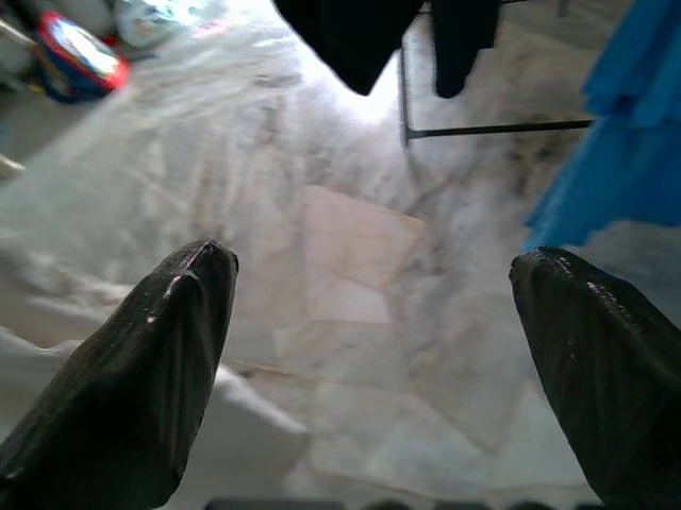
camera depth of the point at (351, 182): 1110 mm
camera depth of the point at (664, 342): 62 mm
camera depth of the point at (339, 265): 964 mm
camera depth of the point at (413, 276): 911 mm
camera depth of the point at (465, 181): 1032 mm
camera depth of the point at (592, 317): 71 mm
